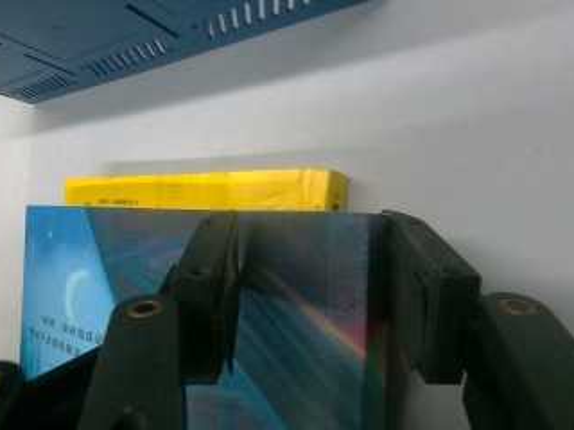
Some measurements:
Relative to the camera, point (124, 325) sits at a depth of 62 millimeters.
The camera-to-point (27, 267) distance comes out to 181 millimeters.
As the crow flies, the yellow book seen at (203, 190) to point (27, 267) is 105 millimeters.
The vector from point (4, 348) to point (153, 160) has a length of 191 millimeters.
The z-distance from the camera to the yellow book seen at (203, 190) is 146 millimeters.
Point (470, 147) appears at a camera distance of 115 millimeters.
